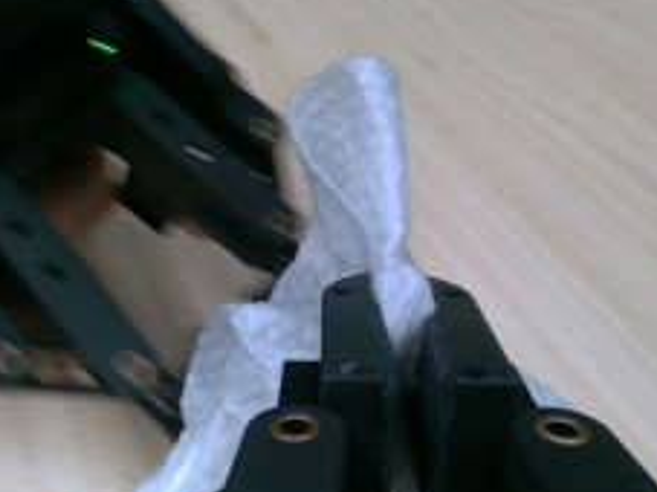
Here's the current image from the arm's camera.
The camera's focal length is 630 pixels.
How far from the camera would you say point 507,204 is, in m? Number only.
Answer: 0.237
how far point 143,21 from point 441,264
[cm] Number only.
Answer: 12.5
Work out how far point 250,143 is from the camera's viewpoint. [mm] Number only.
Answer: 146
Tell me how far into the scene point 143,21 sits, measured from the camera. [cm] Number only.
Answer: 14.0
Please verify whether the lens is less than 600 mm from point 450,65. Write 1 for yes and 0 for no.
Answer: 1
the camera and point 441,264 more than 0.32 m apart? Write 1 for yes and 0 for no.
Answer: 0
